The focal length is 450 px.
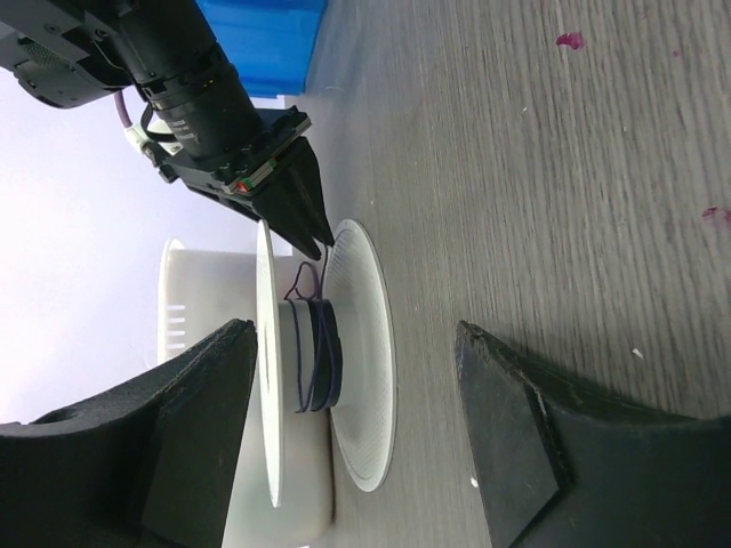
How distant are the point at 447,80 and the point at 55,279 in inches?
25.82

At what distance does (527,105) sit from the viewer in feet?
0.435

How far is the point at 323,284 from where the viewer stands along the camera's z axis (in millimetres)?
440

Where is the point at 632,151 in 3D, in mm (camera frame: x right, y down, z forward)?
(59, -28, 98)

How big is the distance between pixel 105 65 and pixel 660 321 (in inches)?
12.14

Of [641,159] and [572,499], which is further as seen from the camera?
[641,159]

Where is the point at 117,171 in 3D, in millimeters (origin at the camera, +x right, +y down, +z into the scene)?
(-376, -158, 669)

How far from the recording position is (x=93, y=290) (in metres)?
0.638

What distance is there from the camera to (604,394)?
0.106 m

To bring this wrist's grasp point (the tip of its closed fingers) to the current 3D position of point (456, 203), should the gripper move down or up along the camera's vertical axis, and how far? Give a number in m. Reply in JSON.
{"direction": "up", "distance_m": 0.047}

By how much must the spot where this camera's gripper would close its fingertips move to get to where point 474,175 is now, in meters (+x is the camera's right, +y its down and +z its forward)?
(0.043, -0.055, 0.014)

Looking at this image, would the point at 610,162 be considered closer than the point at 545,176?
Yes

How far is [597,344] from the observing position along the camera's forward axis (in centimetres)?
10.9

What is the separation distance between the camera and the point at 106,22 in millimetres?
220

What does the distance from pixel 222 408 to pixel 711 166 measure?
0.383 feet

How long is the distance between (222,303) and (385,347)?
0.218m

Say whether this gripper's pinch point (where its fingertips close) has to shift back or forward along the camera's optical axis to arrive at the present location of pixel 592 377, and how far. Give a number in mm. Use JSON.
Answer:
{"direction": "back", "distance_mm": 38}

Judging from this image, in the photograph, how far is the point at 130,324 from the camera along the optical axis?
644 mm

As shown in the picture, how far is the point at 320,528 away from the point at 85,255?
502mm

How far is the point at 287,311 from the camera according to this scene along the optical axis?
1.091 feet

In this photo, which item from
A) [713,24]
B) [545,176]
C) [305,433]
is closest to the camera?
[713,24]

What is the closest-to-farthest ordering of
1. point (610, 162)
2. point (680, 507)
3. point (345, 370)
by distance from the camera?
point (680, 507), point (610, 162), point (345, 370)

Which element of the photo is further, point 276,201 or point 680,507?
point 276,201

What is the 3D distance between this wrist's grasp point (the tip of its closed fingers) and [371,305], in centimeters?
14.0

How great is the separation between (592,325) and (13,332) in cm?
73.4

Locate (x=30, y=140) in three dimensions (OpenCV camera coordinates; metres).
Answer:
(-0.489, -0.197, 0.645)

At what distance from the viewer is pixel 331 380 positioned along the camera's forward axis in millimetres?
327
